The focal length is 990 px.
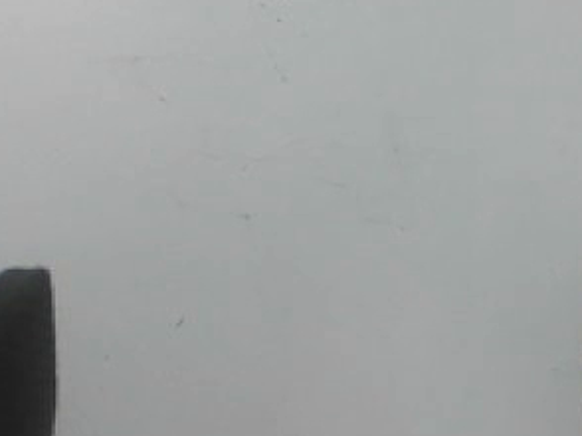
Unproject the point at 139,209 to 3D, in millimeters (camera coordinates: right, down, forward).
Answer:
(-66, -4, 438)

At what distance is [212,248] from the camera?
1.387 feet

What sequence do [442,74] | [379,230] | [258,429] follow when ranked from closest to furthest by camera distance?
1. [258,429]
2. [379,230]
3. [442,74]

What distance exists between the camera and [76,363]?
1.312 feet

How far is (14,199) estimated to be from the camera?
1.469 ft

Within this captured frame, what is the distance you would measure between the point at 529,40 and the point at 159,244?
0.670ft

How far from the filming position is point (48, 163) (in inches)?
18.01

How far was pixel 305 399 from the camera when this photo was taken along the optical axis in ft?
1.253

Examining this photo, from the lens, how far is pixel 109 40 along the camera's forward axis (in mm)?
500

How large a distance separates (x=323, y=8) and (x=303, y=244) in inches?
5.61

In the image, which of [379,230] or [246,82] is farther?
[246,82]

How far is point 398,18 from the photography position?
0.491 m

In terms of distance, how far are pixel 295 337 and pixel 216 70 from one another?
15.1 centimetres

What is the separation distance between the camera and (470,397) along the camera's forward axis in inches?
14.82

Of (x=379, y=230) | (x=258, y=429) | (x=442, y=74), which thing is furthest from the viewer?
(x=442, y=74)

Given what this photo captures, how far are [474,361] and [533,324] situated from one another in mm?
29

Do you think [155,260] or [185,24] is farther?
[185,24]

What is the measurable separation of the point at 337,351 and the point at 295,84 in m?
0.141

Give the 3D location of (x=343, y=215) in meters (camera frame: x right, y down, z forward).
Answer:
(0.022, -0.001, 0.426)

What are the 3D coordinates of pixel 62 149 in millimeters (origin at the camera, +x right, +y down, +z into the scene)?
(-106, -32, 461)

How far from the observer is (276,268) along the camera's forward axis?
1.360ft

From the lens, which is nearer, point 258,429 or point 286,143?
point 258,429

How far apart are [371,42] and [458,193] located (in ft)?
0.325
